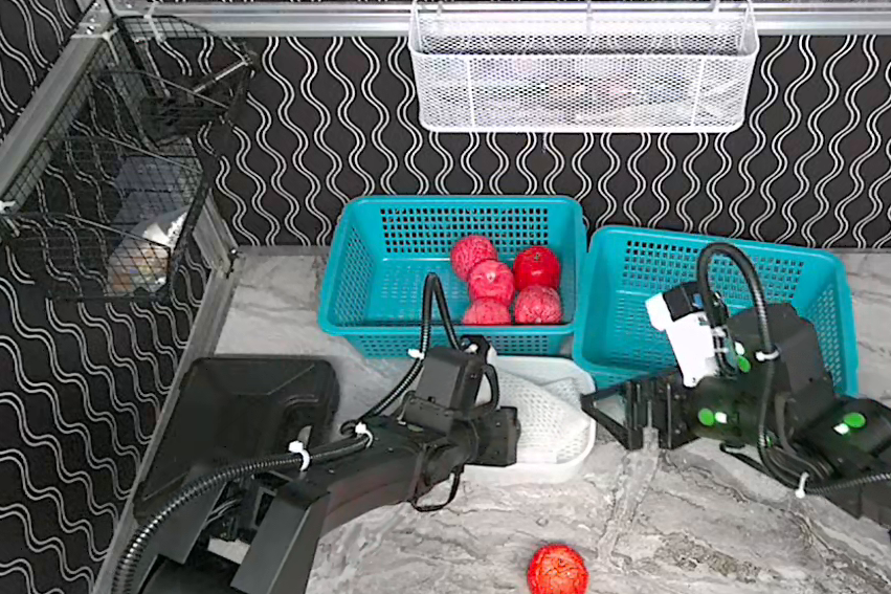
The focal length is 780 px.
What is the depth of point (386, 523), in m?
0.949
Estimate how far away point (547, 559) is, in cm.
85.2
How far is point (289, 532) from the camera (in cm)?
48.9
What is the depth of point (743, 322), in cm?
64.0
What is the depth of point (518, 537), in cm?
93.7
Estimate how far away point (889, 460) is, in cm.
56.7
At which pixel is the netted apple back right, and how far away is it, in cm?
(469, 253), 113.7 cm
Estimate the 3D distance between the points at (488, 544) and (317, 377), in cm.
30.7
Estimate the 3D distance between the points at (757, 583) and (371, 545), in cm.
45.5
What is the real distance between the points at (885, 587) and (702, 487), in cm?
23.3
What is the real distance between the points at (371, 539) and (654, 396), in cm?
43.1
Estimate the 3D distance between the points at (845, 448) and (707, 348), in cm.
16.3
